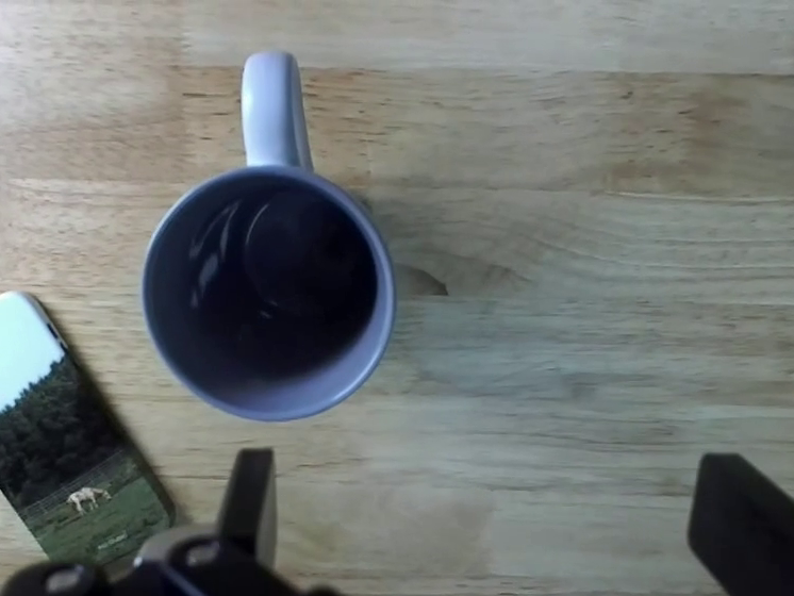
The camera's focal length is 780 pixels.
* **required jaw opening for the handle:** 21 millimetres
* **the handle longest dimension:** 38 millimetres
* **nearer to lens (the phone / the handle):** the handle
